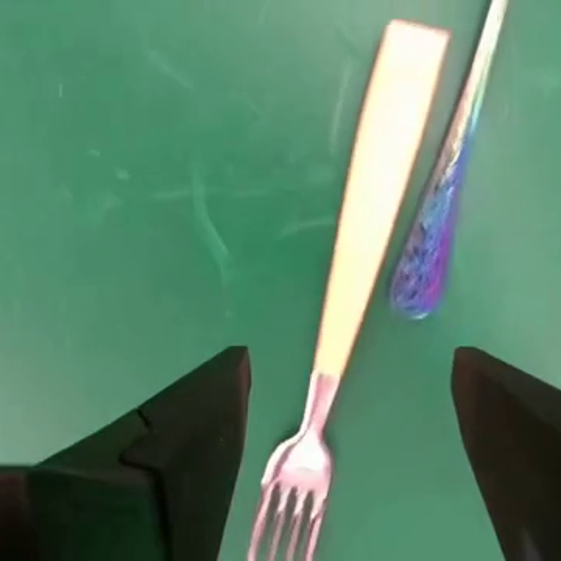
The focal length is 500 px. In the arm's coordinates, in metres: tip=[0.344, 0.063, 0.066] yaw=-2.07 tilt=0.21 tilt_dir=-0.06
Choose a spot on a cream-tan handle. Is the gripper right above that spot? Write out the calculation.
Cream-tan handle: at (413, 44)
Going straight down, the gripper lands at: (349, 306)
Offset right in the image ~ 0.018 m
Offset up in the image ~ 0.084 m
Image right, in the arm's axes = (cos(yaw), sin(yaw)) = (cos(-2.07), sin(-2.07)) = (-0.479, -0.878)
Image up, in the arm's axes = (-sin(yaw), cos(yaw)) = (0.878, -0.479)
Move = offset right * image right + offset up * image up = 0.018 * (-0.479, -0.878) + 0.084 * (0.878, -0.479) = (0.065, -0.056) m
New position = tip + move = (0.344, 0.063) + (0.065, -0.056) = (0.409, 0.007) m
Distance to move = sqrt(0.065**2 + (-0.056)**2) = 0.086 m
Lined up (within 0.02 m)? 0.086 >= 0.02, so no
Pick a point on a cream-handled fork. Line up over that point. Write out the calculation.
Cream-handled fork: at (295, 482)
Going straight down, the gripper lands at: (349, 306)
Offset right in the image ~ -0.020 m
Offset up in the image ~ -0.071 m
Image right, in the arm's axes = (cos(yaw), sin(yaw)) = (cos(-2.07), sin(-2.07)) = (-0.479, -0.878)
Image up, in the arm's axes = (-sin(yaw), cos(yaw)) = (0.878, -0.479)
Move = offset right * image right + offset up * image up = -0.020 * (-0.479, -0.878) + (-0.071) * (0.878, -0.479) = (-0.053, 0.052) m
New position = tip + move = (0.344, 0.063) + (-0.053, 0.052) = (0.291, 0.115) m
Distance to move = sqrt((-0.053)**2 + 0.052**2) = 0.074 m
Lined up before the move (within 0.02 m)? 0.074 >= 0.02, so no
